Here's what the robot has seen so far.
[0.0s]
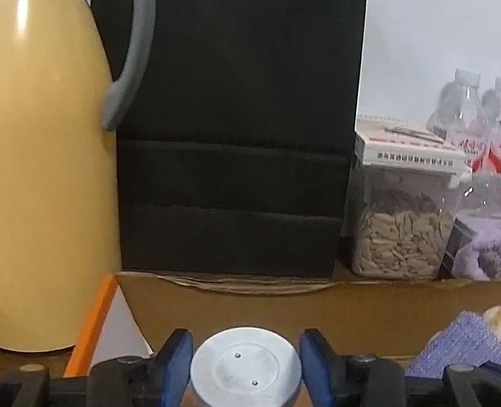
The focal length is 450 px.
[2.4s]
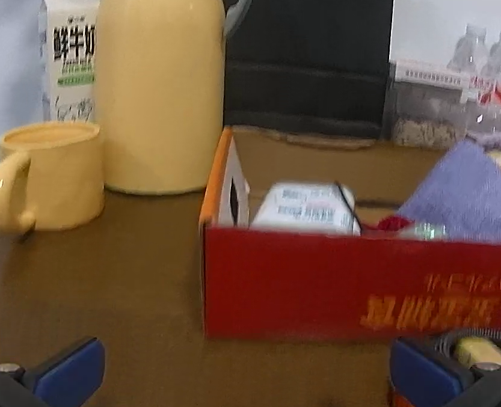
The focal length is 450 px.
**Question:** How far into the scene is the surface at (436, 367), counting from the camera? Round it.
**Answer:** Approx. 10 cm.

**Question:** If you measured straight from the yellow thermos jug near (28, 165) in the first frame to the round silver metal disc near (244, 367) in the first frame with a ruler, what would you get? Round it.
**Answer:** Approx. 20 cm.

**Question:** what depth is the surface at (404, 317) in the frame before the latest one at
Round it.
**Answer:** Approx. 30 cm.

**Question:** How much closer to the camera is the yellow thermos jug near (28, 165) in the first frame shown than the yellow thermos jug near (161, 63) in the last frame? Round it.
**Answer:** 14 cm.

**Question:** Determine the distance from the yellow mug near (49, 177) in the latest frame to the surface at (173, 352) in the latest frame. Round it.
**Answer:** Approx. 19 cm.

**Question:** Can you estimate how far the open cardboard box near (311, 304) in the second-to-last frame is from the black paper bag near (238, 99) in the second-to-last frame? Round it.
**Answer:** Approx. 20 cm.

